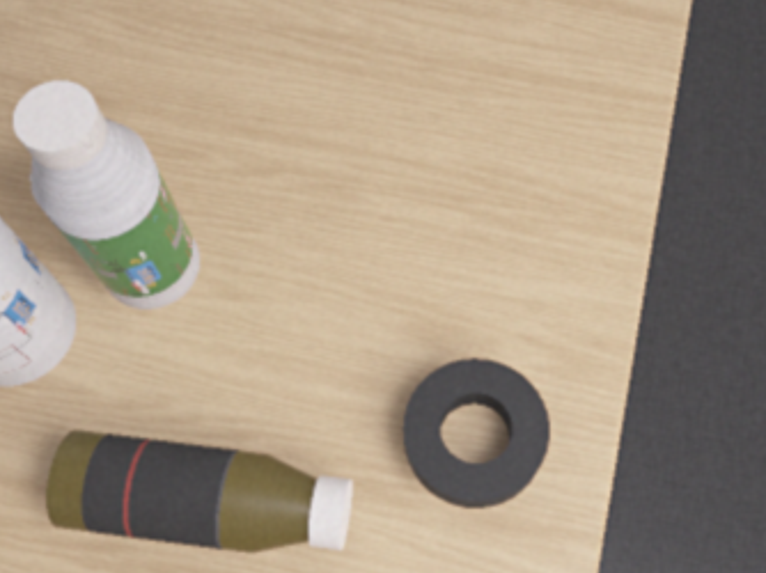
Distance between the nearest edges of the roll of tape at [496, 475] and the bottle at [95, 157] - 12.5 cm
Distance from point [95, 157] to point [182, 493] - 13.7 cm
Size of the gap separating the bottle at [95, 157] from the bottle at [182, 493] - 6.8 cm
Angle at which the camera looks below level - 66 deg
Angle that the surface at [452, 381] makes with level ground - 0 deg
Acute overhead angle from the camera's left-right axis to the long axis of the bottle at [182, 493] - 8 deg
